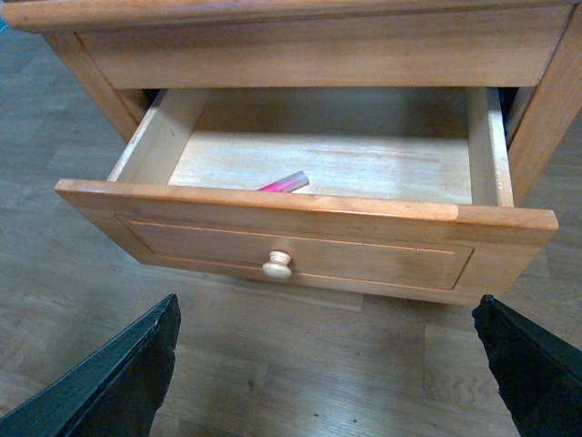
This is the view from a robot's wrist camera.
direct distance the point at x=235, y=153–the point at x=311, y=249 (inches): 8
pink marker position in the image: x=283, y=183
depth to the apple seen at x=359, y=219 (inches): Apple not visible.
camera range to the point at x=466, y=235 (inches): 9
range to the drawer seen at x=300, y=251 (inches): 12
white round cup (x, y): Not in view.
